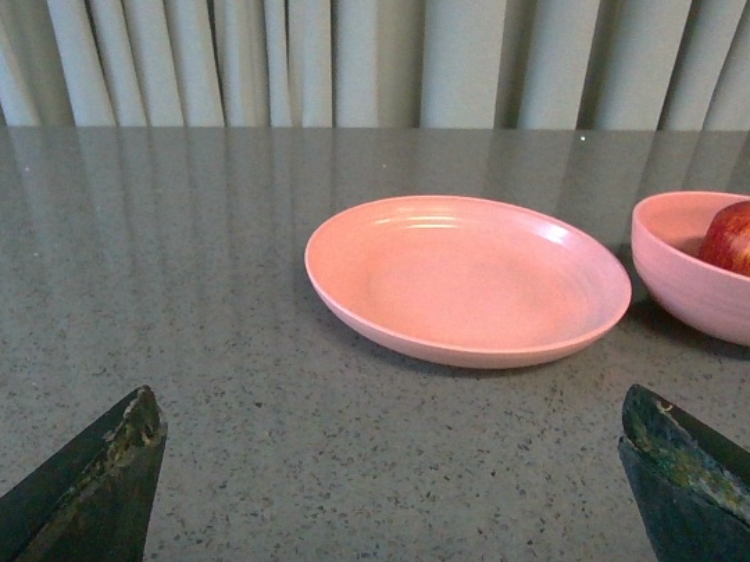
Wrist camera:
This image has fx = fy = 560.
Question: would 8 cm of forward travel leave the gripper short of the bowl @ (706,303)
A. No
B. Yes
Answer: B

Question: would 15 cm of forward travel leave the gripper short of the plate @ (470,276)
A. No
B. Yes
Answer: B

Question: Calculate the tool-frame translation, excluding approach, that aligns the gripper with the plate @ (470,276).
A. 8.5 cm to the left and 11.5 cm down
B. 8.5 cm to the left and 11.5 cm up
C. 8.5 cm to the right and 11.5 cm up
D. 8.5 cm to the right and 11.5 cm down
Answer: D

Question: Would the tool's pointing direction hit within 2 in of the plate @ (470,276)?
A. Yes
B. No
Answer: B

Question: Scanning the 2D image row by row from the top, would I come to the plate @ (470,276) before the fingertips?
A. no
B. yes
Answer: B

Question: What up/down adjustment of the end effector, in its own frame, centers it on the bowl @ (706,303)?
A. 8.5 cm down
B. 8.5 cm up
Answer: A

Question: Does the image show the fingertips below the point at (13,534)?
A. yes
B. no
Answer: B

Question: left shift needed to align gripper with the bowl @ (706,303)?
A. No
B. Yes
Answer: A

